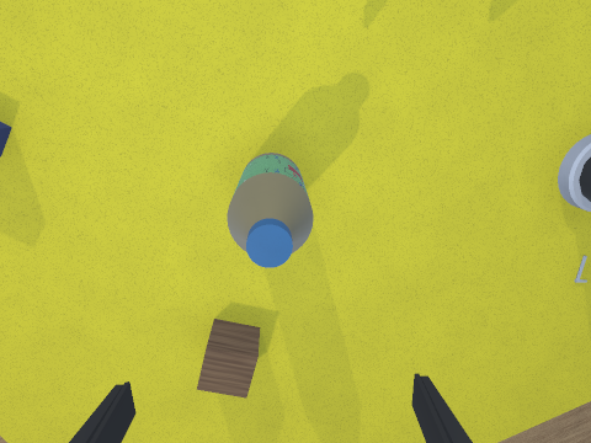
Prompt: What's the range from the camera to the bottle at (270,207)?
Response: 0.266 m.

Prompt: The hex key at (580,271) is how far from the camera?
Response: 0.471 m.

Prompt: Distance of the cube at (229,358) from the lens?
Response: 0.421 m.

Prompt: Which one is closer up, the surface at (374,331) or the surface at (74,166)?
Response: The surface at (74,166).

Prompt: Estimate the true distance between the bottle at (270,207) and the cube at (229,358).
Response: 0.231 m.

